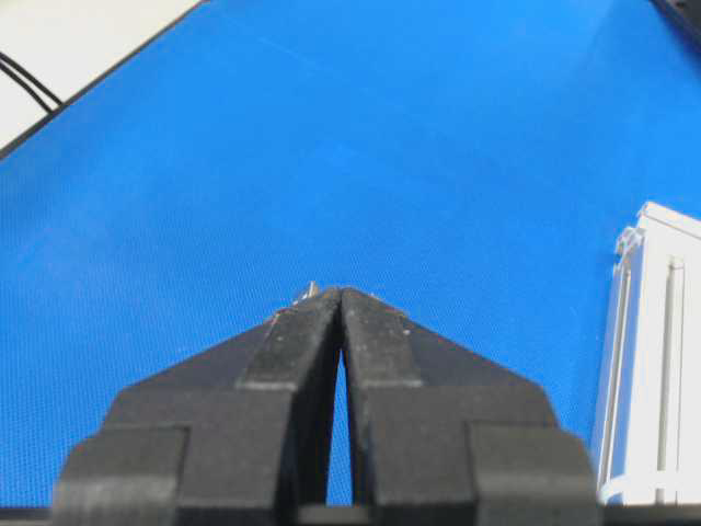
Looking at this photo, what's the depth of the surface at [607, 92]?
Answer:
Around 17.1 in.
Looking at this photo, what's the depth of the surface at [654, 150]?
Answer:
Around 15.9 in.
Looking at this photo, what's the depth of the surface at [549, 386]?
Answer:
Around 10.9 in.
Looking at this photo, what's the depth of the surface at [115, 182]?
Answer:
Around 12.0 in.
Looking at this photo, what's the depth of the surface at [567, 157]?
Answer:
Around 15.0 in.
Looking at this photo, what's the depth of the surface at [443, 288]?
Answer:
Around 11.7 in.
